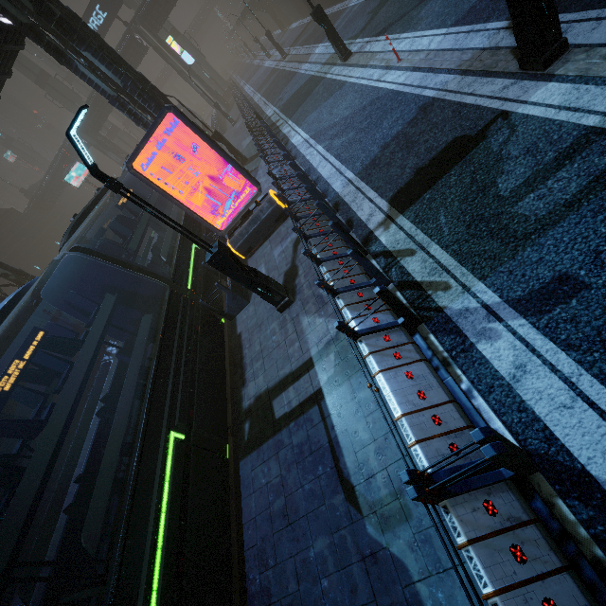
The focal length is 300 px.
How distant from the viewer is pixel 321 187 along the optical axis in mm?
10430

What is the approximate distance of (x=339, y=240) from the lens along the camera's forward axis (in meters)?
7.54

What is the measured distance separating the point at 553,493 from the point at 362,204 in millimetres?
6920

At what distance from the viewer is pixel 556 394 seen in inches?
140

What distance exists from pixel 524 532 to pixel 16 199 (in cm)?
10332

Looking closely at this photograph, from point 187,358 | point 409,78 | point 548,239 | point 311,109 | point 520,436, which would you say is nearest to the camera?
point 520,436

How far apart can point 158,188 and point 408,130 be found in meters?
7.81

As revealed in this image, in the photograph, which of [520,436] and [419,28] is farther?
[419,28]

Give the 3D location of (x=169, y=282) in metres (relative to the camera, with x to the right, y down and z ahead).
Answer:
(-4.29, -0.65, 9.70)

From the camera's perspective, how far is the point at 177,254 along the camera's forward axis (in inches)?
432

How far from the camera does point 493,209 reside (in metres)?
5.31

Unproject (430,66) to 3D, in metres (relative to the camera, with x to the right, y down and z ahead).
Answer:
(3.84, -7.11, 9.12)

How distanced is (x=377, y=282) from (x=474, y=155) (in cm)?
334

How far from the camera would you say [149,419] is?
608cm

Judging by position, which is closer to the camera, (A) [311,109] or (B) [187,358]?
(B) [187,358]

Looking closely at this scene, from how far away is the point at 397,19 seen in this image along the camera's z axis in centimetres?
1301

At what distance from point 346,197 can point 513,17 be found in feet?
15.7

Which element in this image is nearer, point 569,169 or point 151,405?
point 569,169

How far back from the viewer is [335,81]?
14.8 m

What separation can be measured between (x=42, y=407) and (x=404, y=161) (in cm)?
1012

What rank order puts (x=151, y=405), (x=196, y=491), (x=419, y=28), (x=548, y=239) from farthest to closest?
(x=419, y=28) > (x=151, y=405) > (x=196, y=491) > (x=548, y=239)

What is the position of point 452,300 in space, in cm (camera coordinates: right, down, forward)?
(248, -4, 504)

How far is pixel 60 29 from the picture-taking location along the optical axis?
11.0 metres
